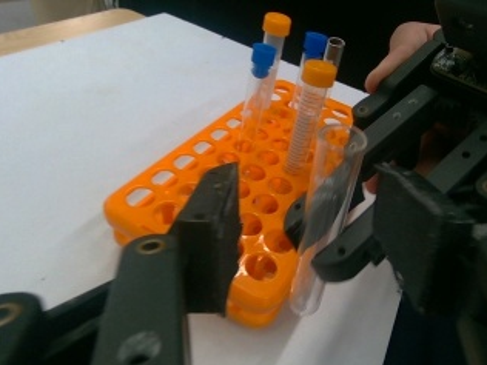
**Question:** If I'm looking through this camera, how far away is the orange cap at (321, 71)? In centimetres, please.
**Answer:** It's 20.4cm away.

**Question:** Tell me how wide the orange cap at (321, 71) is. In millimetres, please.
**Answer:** That'd be about 20mm.

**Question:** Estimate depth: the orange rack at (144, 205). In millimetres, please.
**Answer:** Roughly 209mm.

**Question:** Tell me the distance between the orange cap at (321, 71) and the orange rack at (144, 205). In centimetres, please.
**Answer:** Around 13.8cm, point to point.

